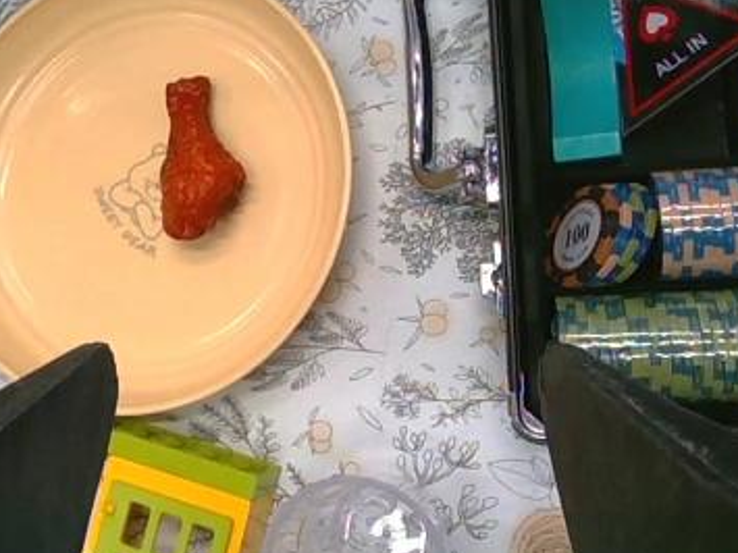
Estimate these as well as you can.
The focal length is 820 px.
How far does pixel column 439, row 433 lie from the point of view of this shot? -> Depth: 33.6 cm.
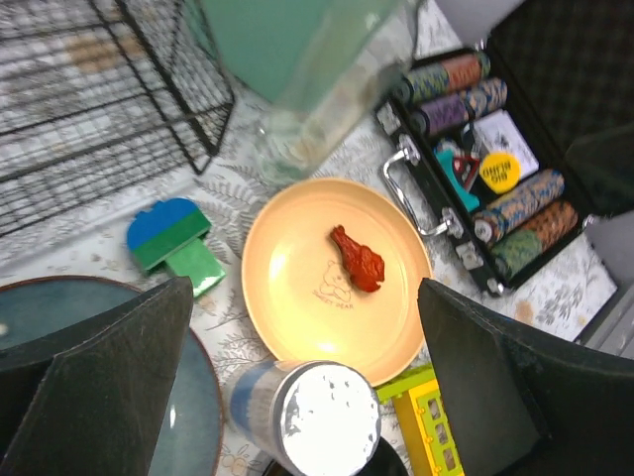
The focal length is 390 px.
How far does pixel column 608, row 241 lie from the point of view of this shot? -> Depth: 56.4 cm.
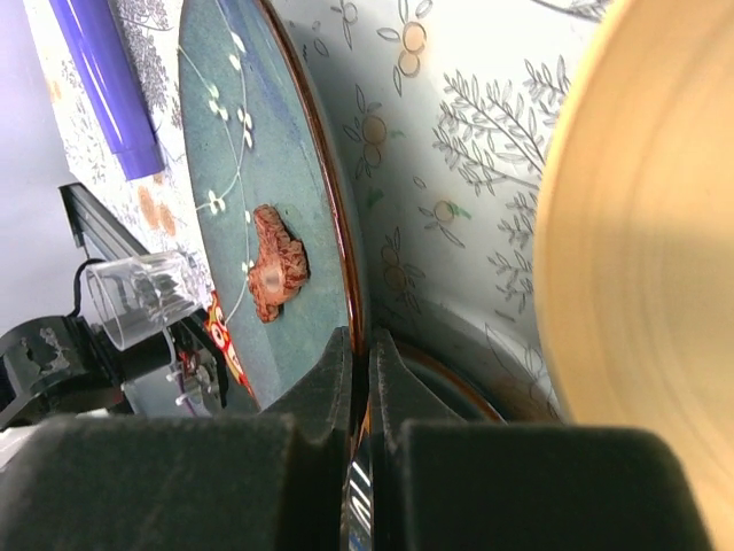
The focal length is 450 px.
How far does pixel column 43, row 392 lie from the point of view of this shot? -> Depth: 34.6 cm.
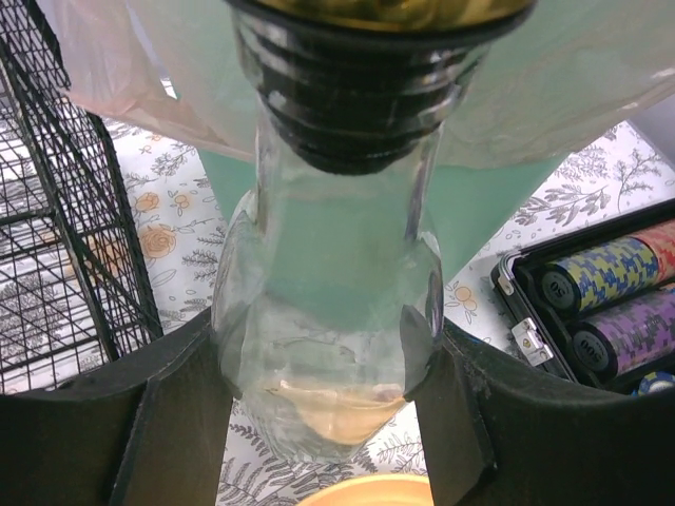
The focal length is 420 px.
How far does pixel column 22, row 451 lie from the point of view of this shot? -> Depth: 6.4 cm.
